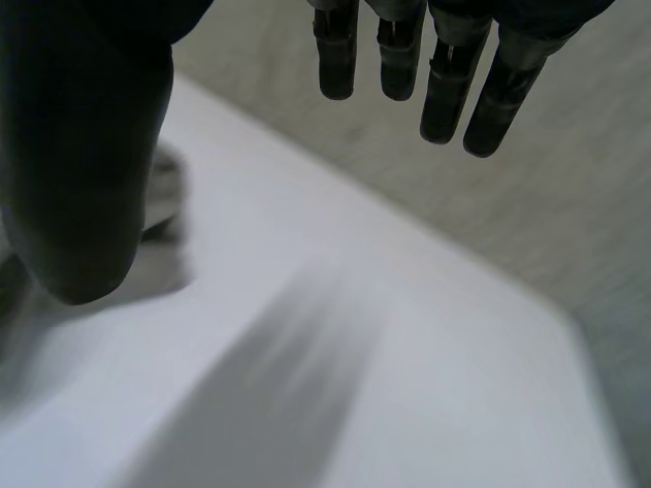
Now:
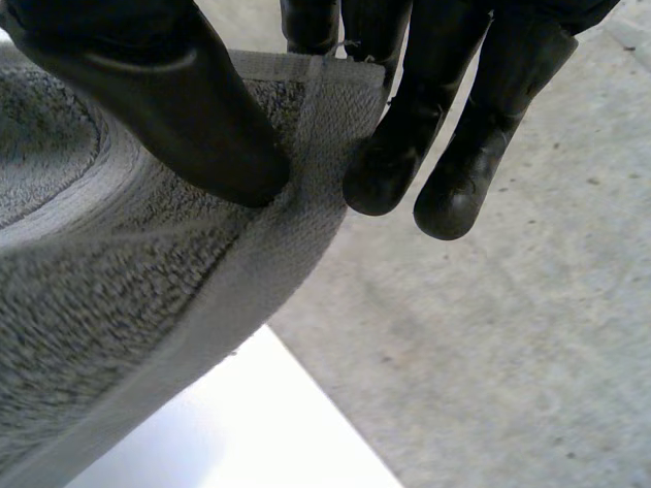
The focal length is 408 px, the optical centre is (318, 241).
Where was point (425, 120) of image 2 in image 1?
moved
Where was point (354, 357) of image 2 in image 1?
[394, 225]
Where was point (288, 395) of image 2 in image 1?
[350, 262]
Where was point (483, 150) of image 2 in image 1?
moved
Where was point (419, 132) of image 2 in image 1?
moved
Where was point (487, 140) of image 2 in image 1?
moved
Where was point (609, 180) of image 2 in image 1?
out of view
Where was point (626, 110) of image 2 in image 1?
out of view
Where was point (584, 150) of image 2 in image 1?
out of view
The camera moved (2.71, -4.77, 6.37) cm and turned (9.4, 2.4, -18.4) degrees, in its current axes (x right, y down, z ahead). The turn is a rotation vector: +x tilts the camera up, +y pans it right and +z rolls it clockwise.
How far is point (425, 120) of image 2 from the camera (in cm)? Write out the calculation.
Match in image 1: it moved, so can't triangulate
Estimated depth ≈ 11.7 cm
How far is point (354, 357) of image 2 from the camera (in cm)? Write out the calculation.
Match in image 1: (394, 225)
Lens distortion: small
Without the rotation = (394, 225) rotated by (-9.4, -2.4, 18.4) degrees = (368, 313)
Shift in y = 313 − 357 = -44 px
Pixels from centre = 313 − 241 = 72 px
Depth = (focal length × move down − pixels from centre × move ahead) ÷ shift = (408 × (-4.77) − 72 × 6.37) ÷ (-44) = (-1946.16 − 458.64) ÷ (-44) = -2404.8 ÷ (-44) = 54.7 cm
